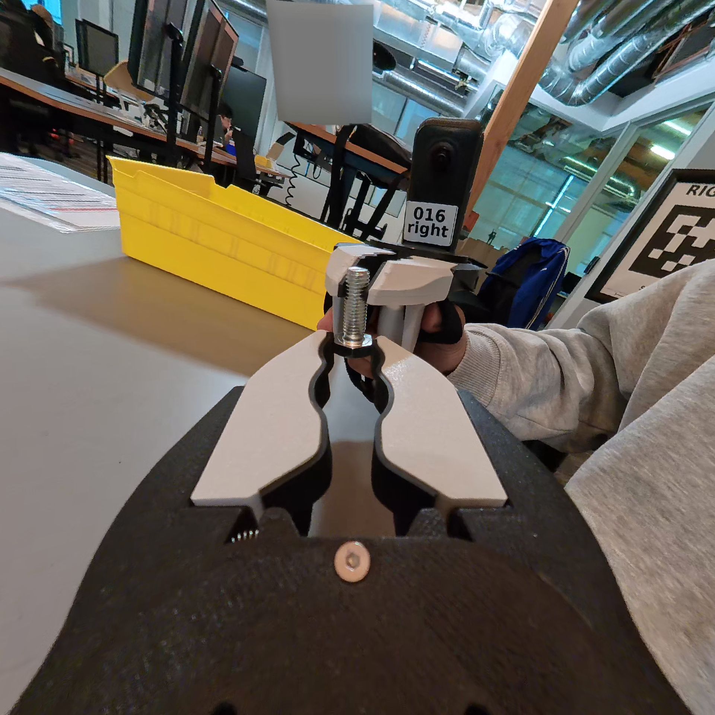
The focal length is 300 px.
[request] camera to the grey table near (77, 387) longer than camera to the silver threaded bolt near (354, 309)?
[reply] Yes
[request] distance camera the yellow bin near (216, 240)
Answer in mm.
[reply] It's 340 millimetres away.
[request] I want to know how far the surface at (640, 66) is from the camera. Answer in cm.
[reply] It's 280.0 centimetres away.
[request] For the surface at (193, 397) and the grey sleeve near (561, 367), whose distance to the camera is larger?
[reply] The grey sleeve near (561, 367), by depth.
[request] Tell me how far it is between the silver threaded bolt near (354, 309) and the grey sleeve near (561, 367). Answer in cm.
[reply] Somewhere around 29.1 centimetres.
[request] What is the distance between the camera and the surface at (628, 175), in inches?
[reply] 132.1 inches.
